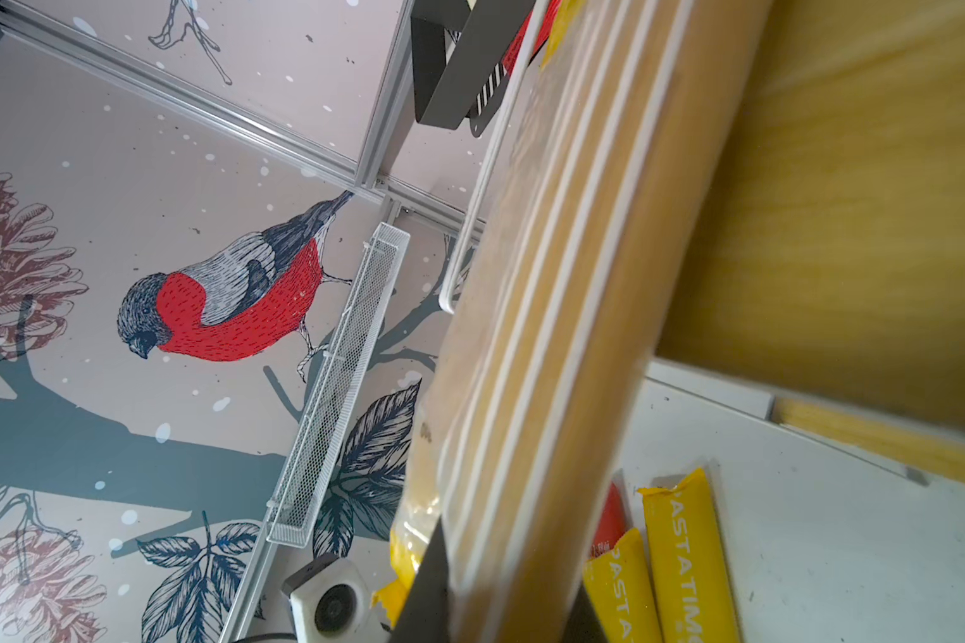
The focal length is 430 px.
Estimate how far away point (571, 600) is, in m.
0.06
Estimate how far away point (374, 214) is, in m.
0.81
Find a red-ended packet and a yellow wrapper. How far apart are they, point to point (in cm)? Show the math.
Red-ended packet: at (611, 531), depth ≈ 49.2 cm
Yellow wrapper: at (696, 607), depth ≈ 37.1 cm
Offset in the image plane ≈ 4.2 cm
Depth offset = 49.2 - 37.1 = 12.1 cm
Distance = √(offset in the image plane² + depth offset²) = √(4.2² + 12.1²) = 12.8 cm
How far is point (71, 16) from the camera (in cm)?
61.0
